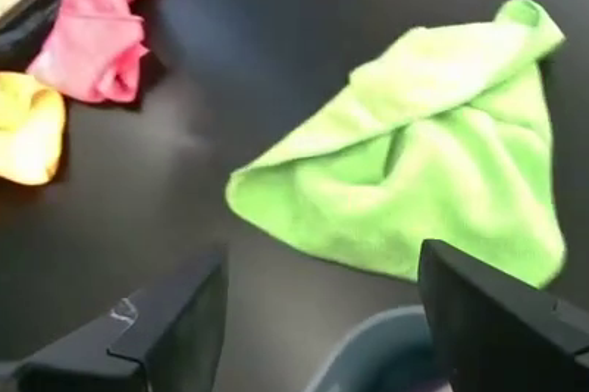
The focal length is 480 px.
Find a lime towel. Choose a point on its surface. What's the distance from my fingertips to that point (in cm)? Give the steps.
Where the fingertips would meet: at (338, 268), depth ≈ 10.9 cm
Lime towel: at (425, 163), depth ≈ 33.8 cm
Ahead = object depth - fingertip depth = 33.8 - 10.9 = 22.9 cm
Right of the fingertips ≈ 8.4 cm
Down from the fingertips ≈ -3.6 cm
Straight-line distance = √(ahead² + right² + down²) = √(22.9² + 8.4² + (-3.6)²) = 24.7 cm
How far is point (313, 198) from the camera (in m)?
0.366
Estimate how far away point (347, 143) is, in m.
0.372
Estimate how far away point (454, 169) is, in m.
0.340
